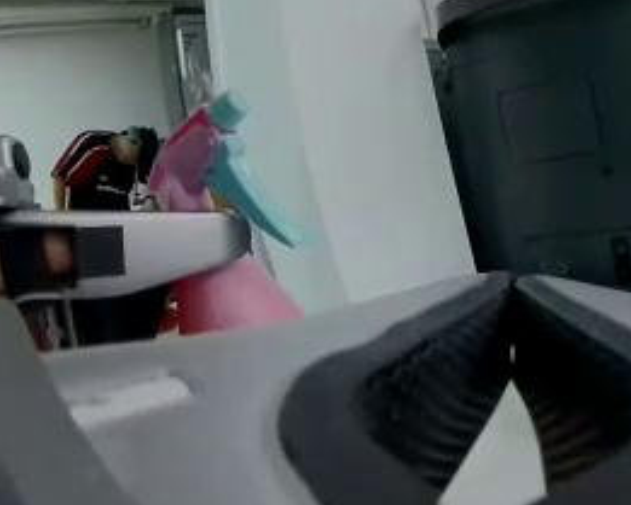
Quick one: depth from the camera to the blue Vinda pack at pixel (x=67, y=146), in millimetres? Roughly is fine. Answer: I can't find the blue Vinda pack in this picture.
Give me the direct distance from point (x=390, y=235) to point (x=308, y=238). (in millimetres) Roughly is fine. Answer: My estimate is 107 millimeters.
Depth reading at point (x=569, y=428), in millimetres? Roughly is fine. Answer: It's roughly 84 millimeters from the lens.
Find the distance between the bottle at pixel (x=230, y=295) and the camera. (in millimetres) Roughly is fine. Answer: Depth: 203 millimeters.
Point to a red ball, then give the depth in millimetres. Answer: I don't see any red ball in this image.
